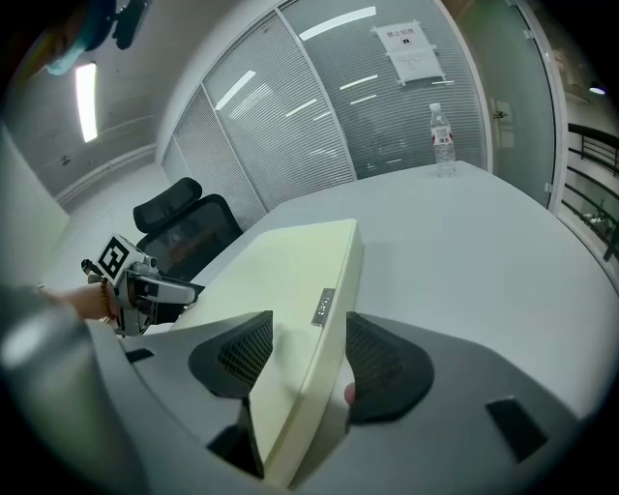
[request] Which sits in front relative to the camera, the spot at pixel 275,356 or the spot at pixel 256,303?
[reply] The spot at pixel 275,356.
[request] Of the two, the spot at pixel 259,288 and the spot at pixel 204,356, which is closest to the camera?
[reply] The spot at pixel 204,356.
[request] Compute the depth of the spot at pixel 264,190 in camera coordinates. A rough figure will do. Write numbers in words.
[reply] One hundred fifty-one centimetres.
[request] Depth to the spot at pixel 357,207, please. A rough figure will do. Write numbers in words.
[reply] Forty-one centimetres.
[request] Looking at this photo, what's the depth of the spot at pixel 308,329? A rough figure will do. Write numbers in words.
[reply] Eleven centimetres.
